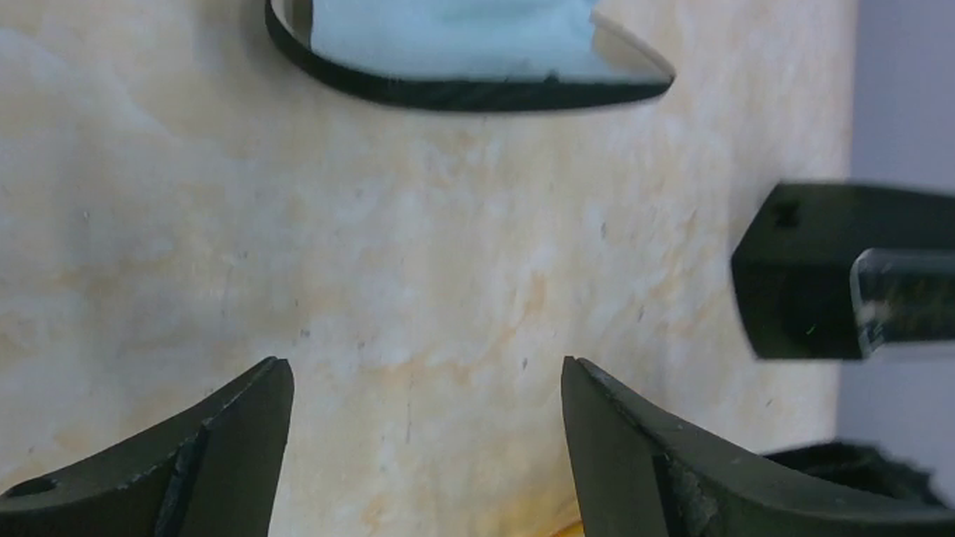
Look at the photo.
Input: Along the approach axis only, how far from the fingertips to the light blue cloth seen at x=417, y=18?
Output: 11.1 cm
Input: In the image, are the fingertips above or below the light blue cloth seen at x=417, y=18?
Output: below
